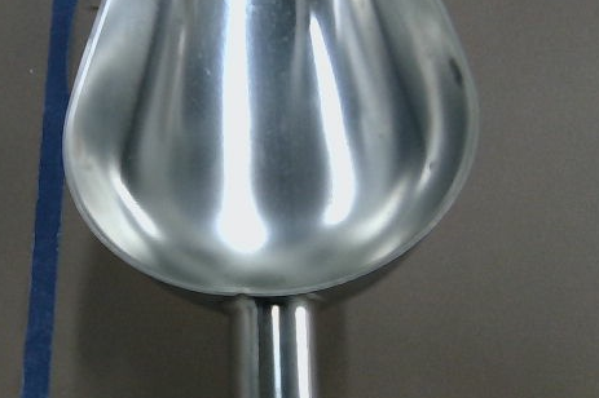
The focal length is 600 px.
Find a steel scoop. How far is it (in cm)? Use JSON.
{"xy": [272, 127], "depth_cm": 16.8}
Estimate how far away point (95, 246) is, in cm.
22.0
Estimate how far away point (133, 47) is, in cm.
17.1
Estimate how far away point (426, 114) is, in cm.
16.2
